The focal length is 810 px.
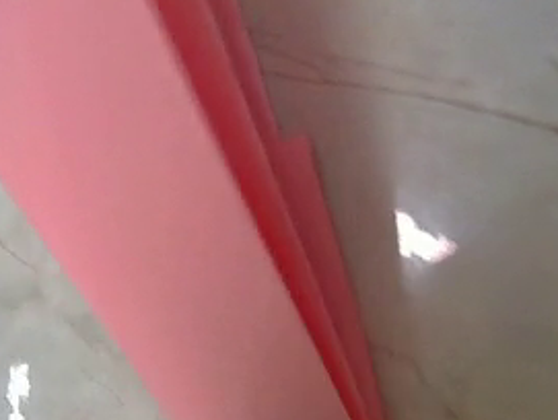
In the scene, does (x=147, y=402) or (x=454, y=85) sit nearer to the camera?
(x=454, y=85)

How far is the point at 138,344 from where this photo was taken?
0.089 m

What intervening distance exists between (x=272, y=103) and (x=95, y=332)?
0.045 m

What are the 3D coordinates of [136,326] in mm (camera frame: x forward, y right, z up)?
(88, -16, -13)

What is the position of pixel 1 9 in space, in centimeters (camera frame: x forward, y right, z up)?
(8.3, -2.8, 2.0)

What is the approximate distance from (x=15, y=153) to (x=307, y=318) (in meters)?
0.038

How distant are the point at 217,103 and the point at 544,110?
27mm

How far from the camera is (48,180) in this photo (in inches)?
3.44

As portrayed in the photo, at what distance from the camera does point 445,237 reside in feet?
0.230

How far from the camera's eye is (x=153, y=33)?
0.073 m

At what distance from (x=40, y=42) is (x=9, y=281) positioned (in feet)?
0.148

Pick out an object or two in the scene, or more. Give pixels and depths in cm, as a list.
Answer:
- paper (116,184): 8.2 cm

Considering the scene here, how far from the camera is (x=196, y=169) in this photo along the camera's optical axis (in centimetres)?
7.5

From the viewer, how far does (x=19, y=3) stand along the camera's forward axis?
81 millimetres

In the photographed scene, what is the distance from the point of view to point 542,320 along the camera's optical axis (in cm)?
6.7

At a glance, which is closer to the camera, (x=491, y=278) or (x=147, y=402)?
(x=491, y=278)

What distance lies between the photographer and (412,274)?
73 mm
